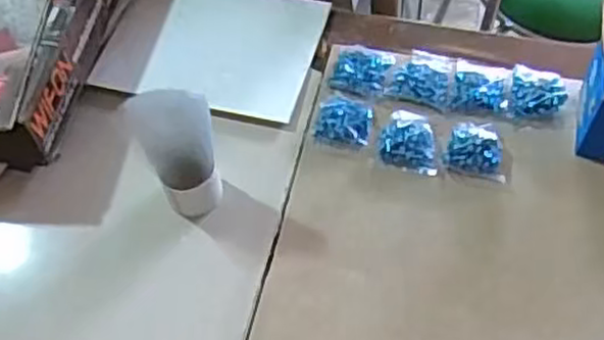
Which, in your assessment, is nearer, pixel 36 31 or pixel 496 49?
pixel 36 31

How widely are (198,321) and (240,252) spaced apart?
8.2 cm

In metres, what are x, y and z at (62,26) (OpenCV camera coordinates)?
(-0.256, -0.154, 0.803)

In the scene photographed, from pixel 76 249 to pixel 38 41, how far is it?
22.1 cm

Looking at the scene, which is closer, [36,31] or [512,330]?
[512,330]

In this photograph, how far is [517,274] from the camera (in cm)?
72.3

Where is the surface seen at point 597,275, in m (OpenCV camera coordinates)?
(0.297, 0.106, 0.708)

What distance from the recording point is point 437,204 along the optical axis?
762mm

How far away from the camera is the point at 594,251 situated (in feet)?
2.370

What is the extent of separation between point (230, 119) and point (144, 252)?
17.6cm

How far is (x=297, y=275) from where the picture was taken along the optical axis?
733mm

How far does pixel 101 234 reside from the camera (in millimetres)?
774

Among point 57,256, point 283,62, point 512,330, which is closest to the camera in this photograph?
point 512,330

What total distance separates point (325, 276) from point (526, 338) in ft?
0.680

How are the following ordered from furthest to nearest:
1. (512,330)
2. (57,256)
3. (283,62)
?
(283,62), (57,256), (512,330)

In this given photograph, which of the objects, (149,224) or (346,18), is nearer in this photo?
(149,224)

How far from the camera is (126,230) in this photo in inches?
30.49

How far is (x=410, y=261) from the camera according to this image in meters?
0.731

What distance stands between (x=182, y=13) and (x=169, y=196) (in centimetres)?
26.9

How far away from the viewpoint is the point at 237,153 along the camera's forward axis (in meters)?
0.809

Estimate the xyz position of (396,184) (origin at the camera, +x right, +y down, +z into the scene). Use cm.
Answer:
(10.2, 1.6, 77.5)

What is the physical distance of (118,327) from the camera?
726mm

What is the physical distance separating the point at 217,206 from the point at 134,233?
92 millimetres
